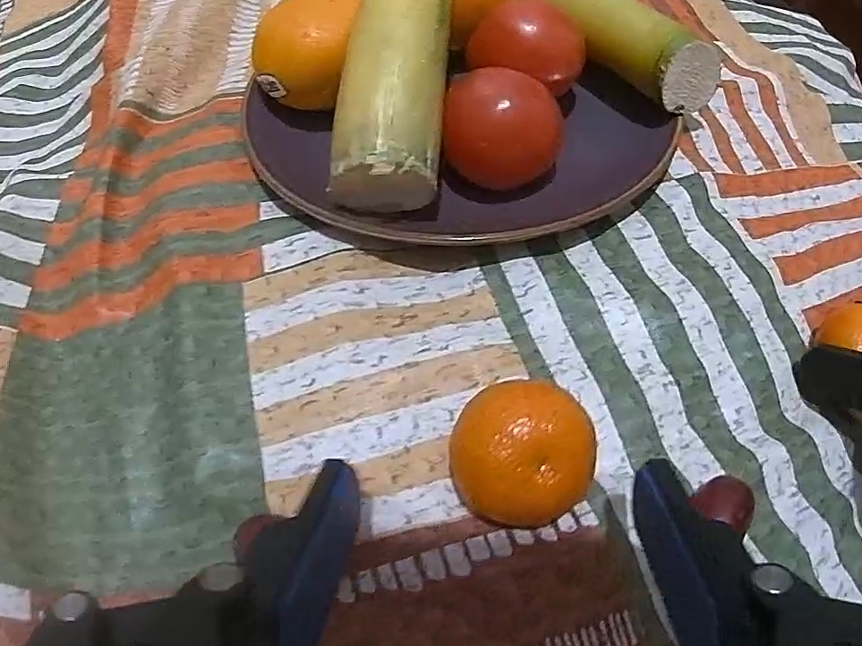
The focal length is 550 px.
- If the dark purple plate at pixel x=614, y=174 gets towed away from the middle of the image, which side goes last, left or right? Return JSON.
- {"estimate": "left"}
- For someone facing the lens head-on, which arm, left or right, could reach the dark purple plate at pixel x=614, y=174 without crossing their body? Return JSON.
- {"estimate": "left"}
